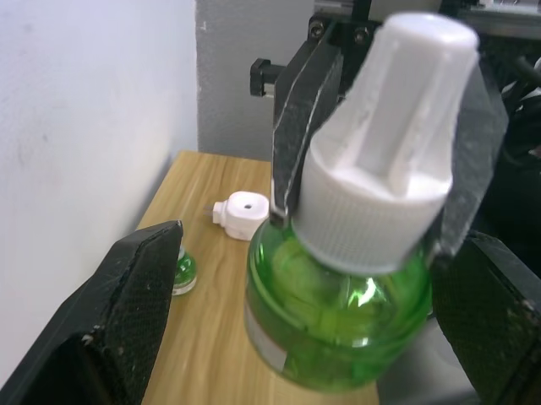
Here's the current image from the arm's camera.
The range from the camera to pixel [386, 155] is 6.5 centimetres.
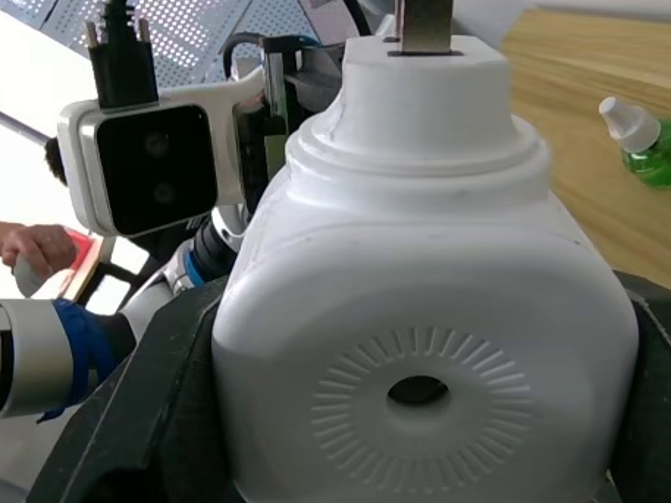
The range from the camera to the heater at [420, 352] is 7.3 centimetres.
